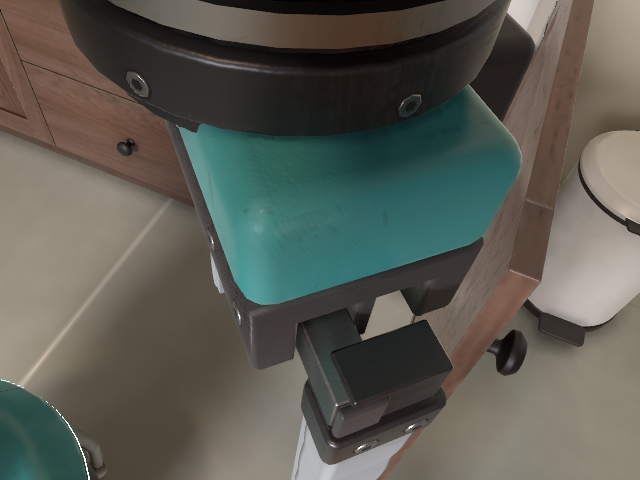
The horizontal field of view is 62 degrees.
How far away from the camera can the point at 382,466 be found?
0.122 meters

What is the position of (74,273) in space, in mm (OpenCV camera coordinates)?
(-522, 71, 1141)

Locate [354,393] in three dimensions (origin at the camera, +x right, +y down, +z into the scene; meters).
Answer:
(0.005, 0.022, 0.077)

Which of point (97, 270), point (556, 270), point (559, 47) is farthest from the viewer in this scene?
point (97, 270)

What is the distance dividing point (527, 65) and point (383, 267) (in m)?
0.047

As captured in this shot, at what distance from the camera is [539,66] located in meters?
0.553

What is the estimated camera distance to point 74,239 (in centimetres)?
119.2

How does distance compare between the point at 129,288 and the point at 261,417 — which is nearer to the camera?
the point at 261,417

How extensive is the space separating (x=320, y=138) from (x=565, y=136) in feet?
1.094

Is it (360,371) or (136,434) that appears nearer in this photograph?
(360,371)

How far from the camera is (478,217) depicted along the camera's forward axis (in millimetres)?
74

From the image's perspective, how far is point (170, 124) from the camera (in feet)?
0.357

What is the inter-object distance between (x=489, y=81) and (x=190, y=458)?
97.9 cm

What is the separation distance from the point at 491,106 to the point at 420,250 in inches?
1.51

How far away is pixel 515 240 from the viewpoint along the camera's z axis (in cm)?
29.6

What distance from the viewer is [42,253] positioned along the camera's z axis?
45.79 inches

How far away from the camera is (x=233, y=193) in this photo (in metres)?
0.061

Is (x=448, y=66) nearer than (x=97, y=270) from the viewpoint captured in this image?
Yes

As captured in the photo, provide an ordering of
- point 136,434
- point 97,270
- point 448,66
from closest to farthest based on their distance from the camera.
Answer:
point 448,66
point 136,434
point 97,270

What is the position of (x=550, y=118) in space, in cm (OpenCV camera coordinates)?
(15.5, -8.2, 36.2)

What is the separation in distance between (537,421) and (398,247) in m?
1.110

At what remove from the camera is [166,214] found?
1257mm

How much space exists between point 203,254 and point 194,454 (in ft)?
1.412
